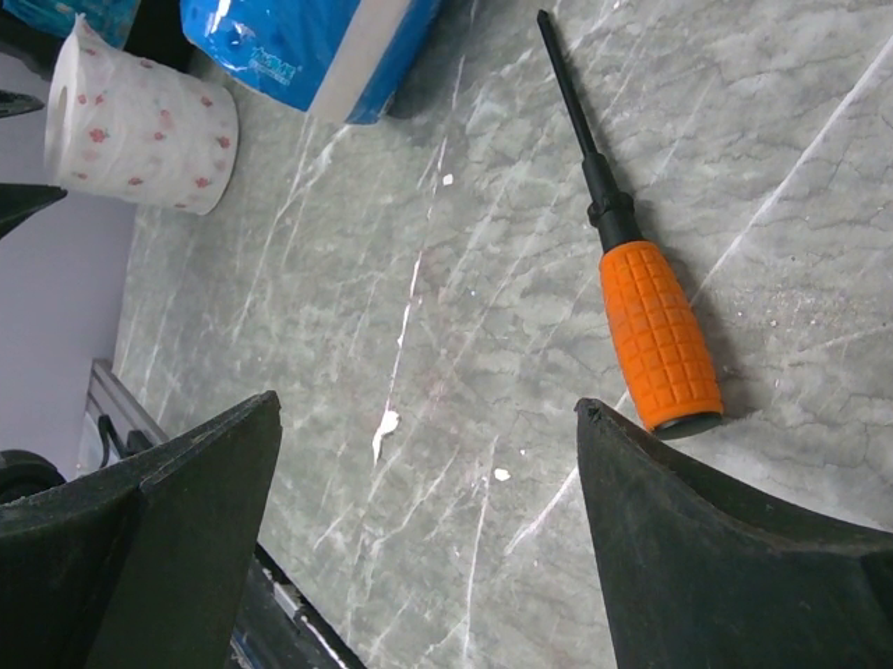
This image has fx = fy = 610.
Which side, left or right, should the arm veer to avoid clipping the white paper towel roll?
Right

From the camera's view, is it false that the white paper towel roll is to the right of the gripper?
Yes

